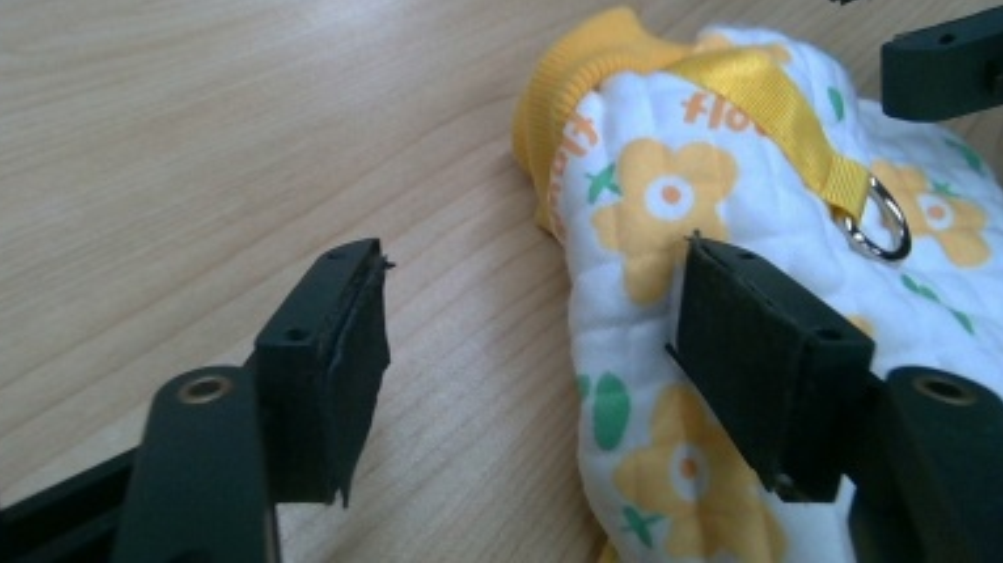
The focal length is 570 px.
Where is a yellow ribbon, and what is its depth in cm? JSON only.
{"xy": [737, 72], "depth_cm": 11.8}
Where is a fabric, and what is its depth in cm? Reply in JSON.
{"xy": [653, 163], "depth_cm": 10.6}
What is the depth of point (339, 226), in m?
0.157
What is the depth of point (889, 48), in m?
0.132
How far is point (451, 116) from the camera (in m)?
0.185
